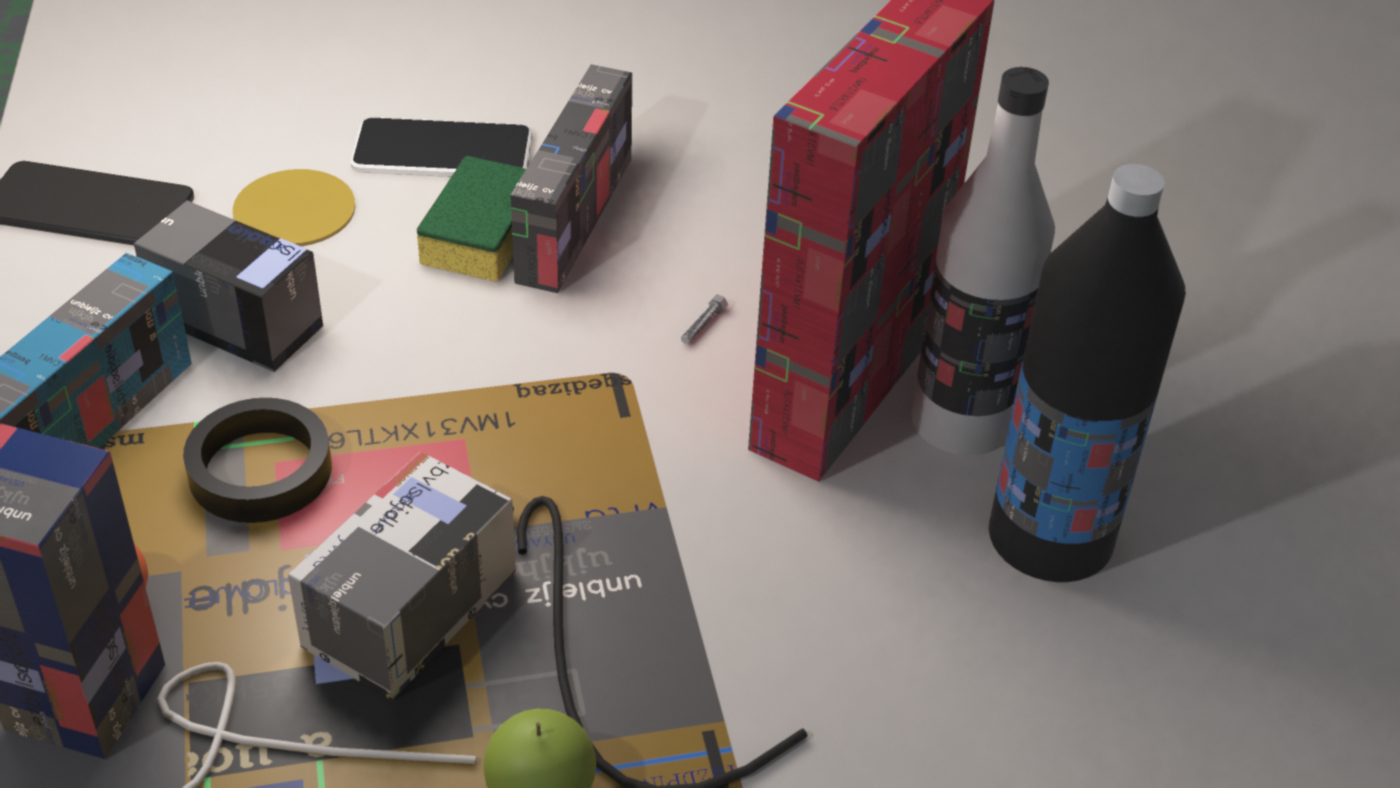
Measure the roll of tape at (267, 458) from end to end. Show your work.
Physical size ≈ 9.8 cm
Endpoints: (186, 472), (329, 448)
Size in the image = √((329 − 186)² + (472 − 448)²) = 145 px
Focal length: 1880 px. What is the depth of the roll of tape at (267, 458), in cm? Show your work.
Distance from the camera = focal length × physical size / size in the image = 1880 × 9.8 / 145 = 127.1 cm
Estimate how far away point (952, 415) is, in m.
1.347
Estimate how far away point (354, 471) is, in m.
1.337
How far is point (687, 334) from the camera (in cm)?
144.0
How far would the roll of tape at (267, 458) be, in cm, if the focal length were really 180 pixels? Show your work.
Distance from the camera = focal length × physical size / size in the image = 180 × 9.8 / 145 = 12.2 cm
